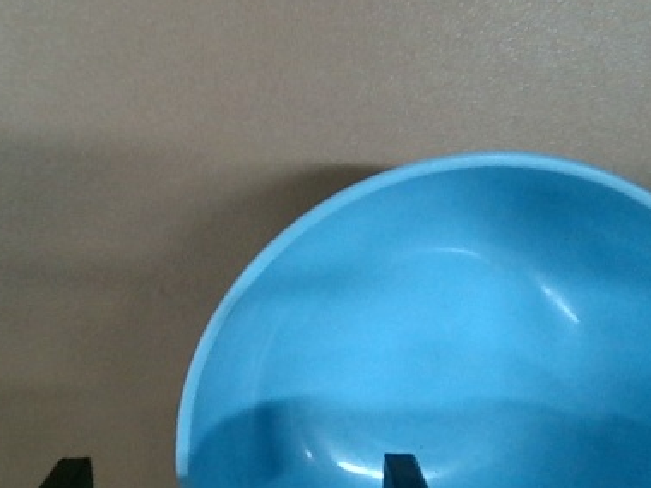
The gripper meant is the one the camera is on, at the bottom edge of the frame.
Question: How far is the blue bowl near 475,398 from the end effector fingertips? In millimeters, please.
Answer: 77

